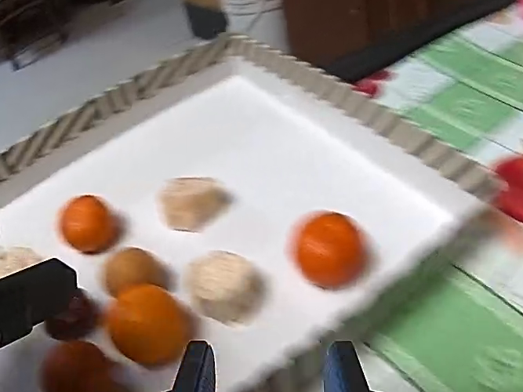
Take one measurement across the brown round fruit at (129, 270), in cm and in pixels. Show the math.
Physical size ~ 2.8 cm
Endpoints: (102, 276), (161, 264)
Apparent size = sqrt((161 - 102)**2 + (276 - 264)**2) = 60 px
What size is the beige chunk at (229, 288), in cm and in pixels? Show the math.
Physical size ~ 3.4 cm
Endpoints: (187, 274), (260, 298)
Apparent size = sqrt((260 - 187)**2 + (298 - 274)**2) = 77 px
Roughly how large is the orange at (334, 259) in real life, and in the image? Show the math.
Physical size ~ 3.3 cm
Endpoints: (310, 217), (349, 283)
Apparent size = sqrt((349 - 310)**2 + (283 - 217)**2) = 77 px
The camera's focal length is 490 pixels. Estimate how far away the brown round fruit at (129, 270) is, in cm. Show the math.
Distance from the camera = focal length * physical size / apparent size = 490 * 2.8 / 60 = 22.9 cm
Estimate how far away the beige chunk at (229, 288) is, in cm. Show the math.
Distance from the camera = focal length * physical size / apparent size = 490 * 3.4 / 77 = 21.6 cm
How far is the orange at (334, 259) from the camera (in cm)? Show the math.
Distance from the camera = focal length * physical size / apparent size = 490 * 3.3 / 77 = 21.0 cm
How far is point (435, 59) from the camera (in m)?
0.347
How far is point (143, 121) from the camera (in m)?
0.324
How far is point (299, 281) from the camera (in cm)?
22.1
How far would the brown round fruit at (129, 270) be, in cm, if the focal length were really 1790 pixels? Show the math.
Distance from the camera = focal length * physical size / apparent size = 1790 * 2.8 / 60 = 83.5 cm
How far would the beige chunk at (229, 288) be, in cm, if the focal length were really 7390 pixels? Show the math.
Distance from the camera = focal length * physical size / apparent size = 7390 * 3.4 / 77 = 326.3 cm
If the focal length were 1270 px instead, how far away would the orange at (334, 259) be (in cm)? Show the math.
Distance from the camera = focal length * physical size / apparent size = 1270 * 3.3 / 77 = 54.4 cm
